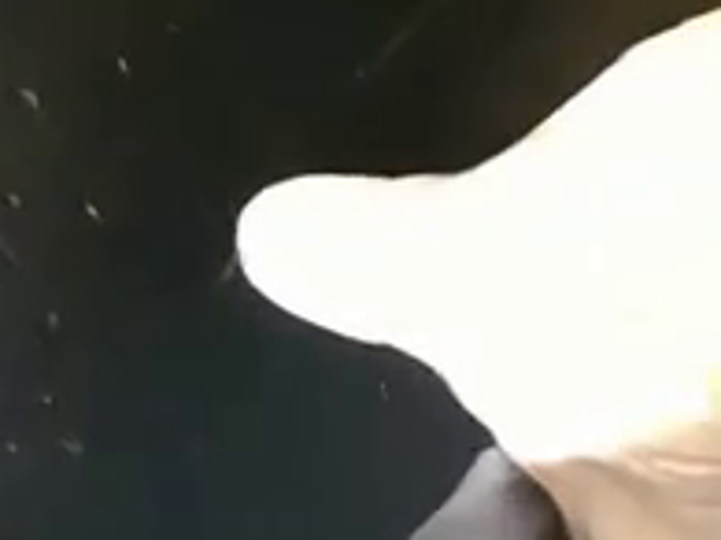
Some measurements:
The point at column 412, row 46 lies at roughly 12 centimeters from the camera.
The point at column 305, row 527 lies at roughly 14 centimeters from the camera.
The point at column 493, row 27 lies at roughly 12 centimeters from the camera.
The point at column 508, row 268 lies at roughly 9 centimeters from the camera.
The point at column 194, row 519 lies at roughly 14 centimeters from the camera.
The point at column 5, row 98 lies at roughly 13 centimeters from the camera.
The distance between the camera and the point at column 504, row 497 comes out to 9 centimeters.
